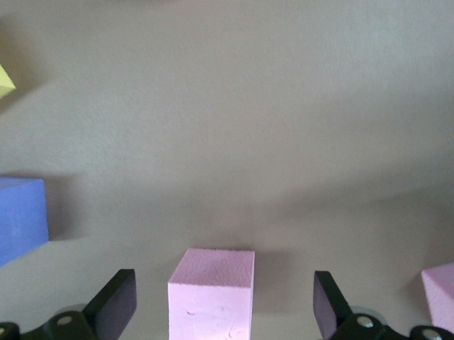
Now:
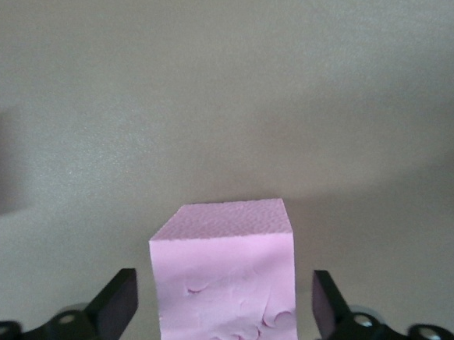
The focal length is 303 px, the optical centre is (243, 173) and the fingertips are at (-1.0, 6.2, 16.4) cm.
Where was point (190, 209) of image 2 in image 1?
[193, 254]
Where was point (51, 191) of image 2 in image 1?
[99, 228]
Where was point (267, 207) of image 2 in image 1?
[242, 260]
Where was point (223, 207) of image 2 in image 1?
[214, 255]
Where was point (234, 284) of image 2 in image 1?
[214, 312]
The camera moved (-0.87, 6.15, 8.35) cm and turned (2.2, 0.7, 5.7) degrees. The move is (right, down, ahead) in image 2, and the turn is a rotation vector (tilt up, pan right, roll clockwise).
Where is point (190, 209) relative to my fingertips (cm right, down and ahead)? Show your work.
Match in image 1: (193, 254)
Lens distortion: small
With the camera's turn undone = (193, 254) rotated by (-2.2, -0.7, -5.7) degrees = (198, 272)
Shift in y = 272 - 209 = 63 px
Pixels from centre = 272 - 173 = 99 px
Depth = (focal length · move down - pixels from centre · move ahead) / shift = (303 · 6.15 - 99 · 8.35) / 63 = (1863.45 - 826.65) / 63 = 1036.8 / 63 = 16.5 cm
Right of the camera = (x - centre x) · depth / focal length = (190 - 243) · 16.5 / 303 = -2.9 cm
Down from the camera = (y - centre y) · depth / focal length = (209 - 173) · 16.5 / 303 = 2.0 cm
From the fingertips = (right, down, depth) - fingertips = (-2.9, 2.0, 16.5) - (-1.0, 6.2, 16.4) = (-1.9, -4.2, 0.1) cm
Would closing now pinch that exact spot? no
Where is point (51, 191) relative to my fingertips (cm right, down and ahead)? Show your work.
Match in image 1: (99, 228)
Lens distortion: small
With the camera's turn undone = (99, 228) rotated by (-2.2, -0.7, -5.7) degrees = (100, 255)
Shift in y = 255 - 191 = 64 px
Pixels from centre = 255 - 173 = 82 px
Depth = (focal length · move down - pixels from centre · move ahead) / shift = (303 · 6.15 - 82 · 8.35) / 64 = (1863.45 - 684.7) / 64 = 1178.75 / 64 = 18.4 cm
Right of the camera = (x - centre x) · depth / focal length = (51 - 243) · 18.4 / 303 = -11.7 cm
Down from the camera = (y - centre y) · depth / focal length = (191 - 173) · 18.4 / 303 = 1.1 cm
From the fingertips = (right, down, depth) - fingertips = (-11.7, 1.1, 18.4) - (-1.0, 6.2, 16.4) = (-10.7, -5.1, 2.0) cm
Would closing now pinch that exact spot? no
